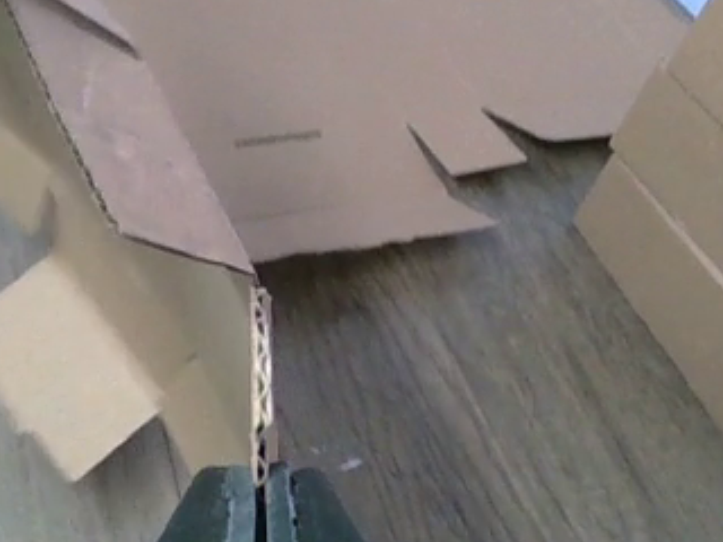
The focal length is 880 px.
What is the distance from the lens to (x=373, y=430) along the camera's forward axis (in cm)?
44.3

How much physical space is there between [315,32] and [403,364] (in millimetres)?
282

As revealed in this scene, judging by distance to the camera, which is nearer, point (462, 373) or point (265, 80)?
point (462, 373)

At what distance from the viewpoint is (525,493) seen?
0.442m

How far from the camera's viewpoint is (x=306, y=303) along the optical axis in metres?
0.481

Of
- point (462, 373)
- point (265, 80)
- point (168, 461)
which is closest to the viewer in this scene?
point (168, 461)

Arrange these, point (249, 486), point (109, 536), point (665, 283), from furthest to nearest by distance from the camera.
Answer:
point (665, 283)
point (109, 536)
point (249, 486)

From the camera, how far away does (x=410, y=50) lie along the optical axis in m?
0.644

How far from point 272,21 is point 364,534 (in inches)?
15.00

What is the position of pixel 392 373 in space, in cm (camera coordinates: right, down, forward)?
(1.5, 5.2, 46.7)

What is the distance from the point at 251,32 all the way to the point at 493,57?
180 millimetres

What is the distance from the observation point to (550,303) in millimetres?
524

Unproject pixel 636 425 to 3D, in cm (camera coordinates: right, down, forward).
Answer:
(14.0, 7.9, 48.4)

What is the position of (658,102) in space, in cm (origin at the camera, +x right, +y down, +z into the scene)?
(15.6, -9.0, 48.5)

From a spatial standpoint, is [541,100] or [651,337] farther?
[541,100]

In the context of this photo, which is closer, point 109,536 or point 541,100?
point 109,536

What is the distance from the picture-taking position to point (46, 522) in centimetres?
37.2

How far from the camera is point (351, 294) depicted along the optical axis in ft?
1.617

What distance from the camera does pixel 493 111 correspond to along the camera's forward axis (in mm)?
615

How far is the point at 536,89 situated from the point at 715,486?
0.977ft

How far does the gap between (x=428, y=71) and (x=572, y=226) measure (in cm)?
15.5

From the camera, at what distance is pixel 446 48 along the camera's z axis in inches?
25.75

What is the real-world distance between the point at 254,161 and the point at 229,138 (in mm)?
24
